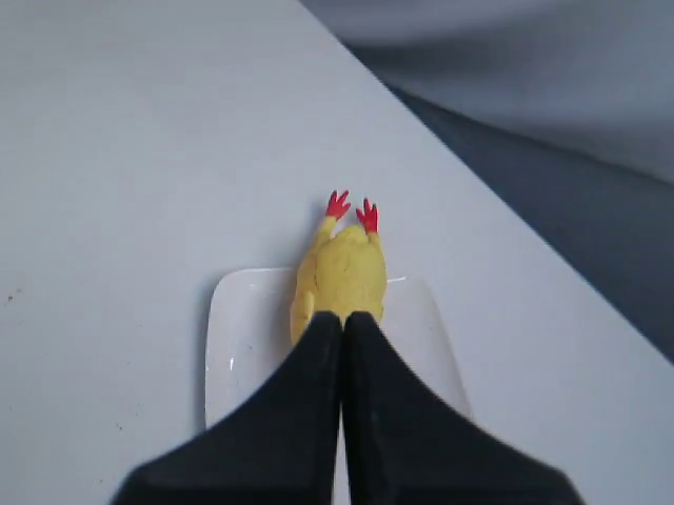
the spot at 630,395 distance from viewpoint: 0.550 meters
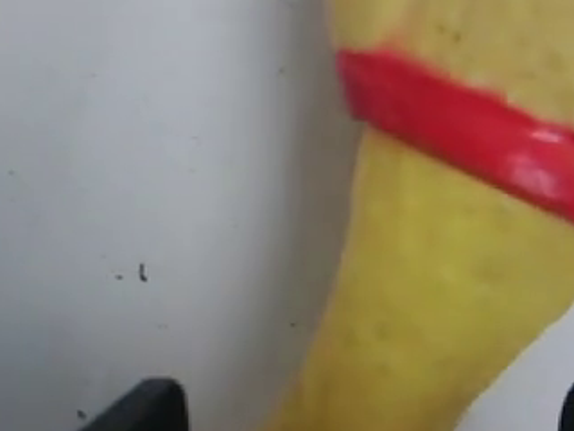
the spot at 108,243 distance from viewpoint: 0.171 meters
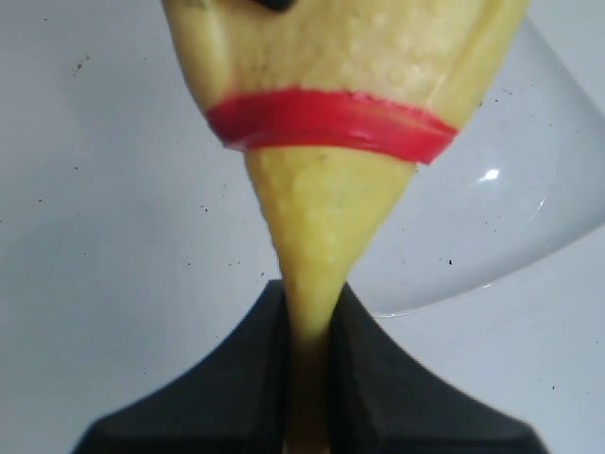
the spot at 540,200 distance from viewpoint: 0.334 meters
